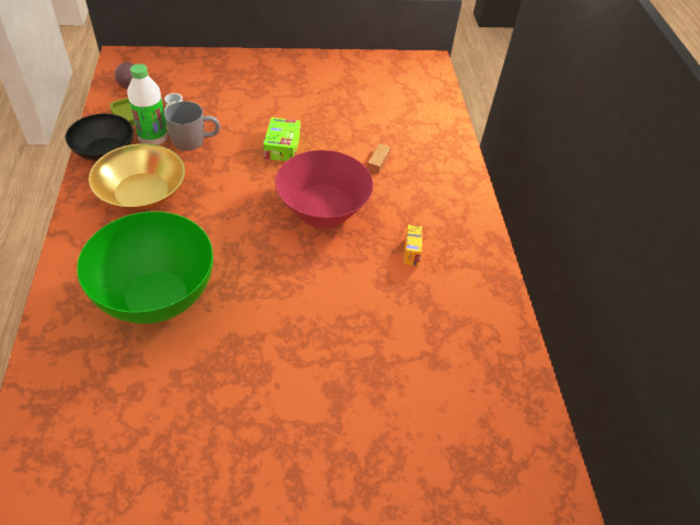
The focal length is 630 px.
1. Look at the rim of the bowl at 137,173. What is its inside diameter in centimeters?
~16.4cm
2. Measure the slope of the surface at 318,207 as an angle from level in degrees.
~0 degrees
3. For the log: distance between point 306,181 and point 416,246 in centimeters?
~26.6cm
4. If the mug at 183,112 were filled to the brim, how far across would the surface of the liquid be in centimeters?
~7.2cm
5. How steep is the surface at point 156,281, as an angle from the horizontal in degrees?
~0 degrees
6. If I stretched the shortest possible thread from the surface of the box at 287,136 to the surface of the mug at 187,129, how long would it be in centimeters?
~9.5cm
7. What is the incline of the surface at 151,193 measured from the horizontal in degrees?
~0 degrees
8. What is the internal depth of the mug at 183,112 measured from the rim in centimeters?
~6.8cm
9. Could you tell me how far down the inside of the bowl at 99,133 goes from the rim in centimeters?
~3.9cm
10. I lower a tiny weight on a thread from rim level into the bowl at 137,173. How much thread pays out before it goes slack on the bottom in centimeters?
~4.2cm
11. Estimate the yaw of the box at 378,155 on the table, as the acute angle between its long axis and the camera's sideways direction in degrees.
~68 degrees
